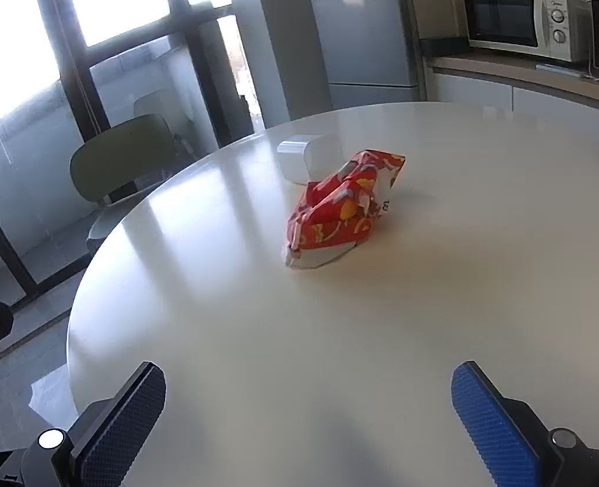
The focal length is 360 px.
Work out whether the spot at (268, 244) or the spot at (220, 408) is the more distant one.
the spot at (268, 244)
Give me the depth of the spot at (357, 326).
~25.6 centimetres
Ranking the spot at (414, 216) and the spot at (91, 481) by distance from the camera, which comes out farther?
the spot at (414, 216)
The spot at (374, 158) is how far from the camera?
~32.5 centimetres
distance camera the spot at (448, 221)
~34.1 centimetres
